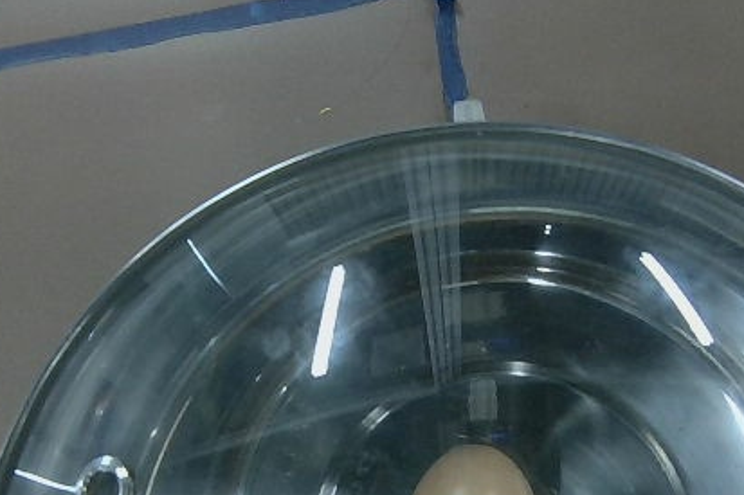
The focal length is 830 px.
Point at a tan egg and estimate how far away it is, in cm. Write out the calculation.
Location: (471, 476)
Endpoints: (422, 480), (525, 480)
Apparent span = 525 - 422 = 103 px
Actual span ≈ 3.2 cm
Depth = focal length · actual span / apparent span = 830 · 3.2 / 103 = 25.8 cm
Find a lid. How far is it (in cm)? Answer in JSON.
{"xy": [391, 348], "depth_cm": 25.6}
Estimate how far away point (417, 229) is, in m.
0.220
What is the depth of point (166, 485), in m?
0.228
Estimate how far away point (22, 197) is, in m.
0.355
